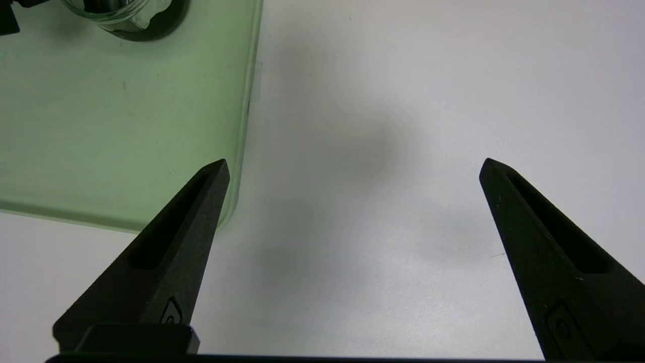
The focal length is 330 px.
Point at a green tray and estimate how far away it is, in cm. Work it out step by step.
Location: (124, 110)
Opposite edges: (131, 42), (131, 230)
Apparent size = 230 - 42 = 188 px
Real size ~ 15.1 cm
Distance = focal length * real size / apparent size = 330 * 15.1 / 188 = 26.5 cm
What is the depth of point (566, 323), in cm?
7.2
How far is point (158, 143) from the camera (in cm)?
25.8
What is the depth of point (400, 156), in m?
0.240
